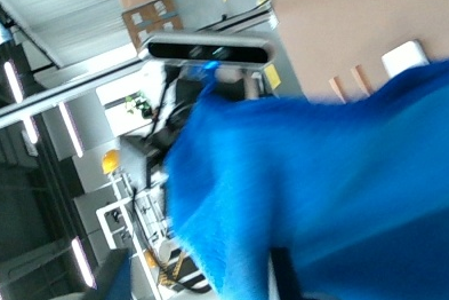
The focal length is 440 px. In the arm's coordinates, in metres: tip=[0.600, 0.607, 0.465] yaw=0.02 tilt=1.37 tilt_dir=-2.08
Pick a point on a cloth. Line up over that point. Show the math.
Cloth: pixel (369, 186)
Spot straight below the gripper: (222, 258)
Error right in the image: about 0.000 m
Error up in the image: about 0.015 m
Image right, in the arm's axes = (cos(yaw), sin(yaw)) = (cos(0.02), sin(0.02)) = (1.000, 0.020)
Image up, in the arm's axes = (-sin(yaw), cos(yaw)) = (-0.020, 1.000)
Move = error right * image right + error up * image up = 0.000 * (1.000, 0.020) + 0.015 * (-0.020, 1.000) = (0.000, 0.015) m
Target = tip + move = (0.600, 0.607) + (0.000, 0.015) = (0.600, 0.622) m
Distance to move = sqrt(0.000^2 + 0.015^2) = 0.015 m
Already lined up (within 0.02 m)? 0.015 < 0.02, so yes
